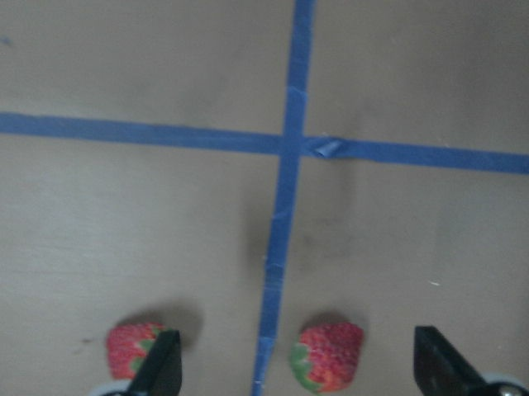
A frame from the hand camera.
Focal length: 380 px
Q1. aligned with the strawberry @ x=326, y=352 within 0.009 meters?
A1. no

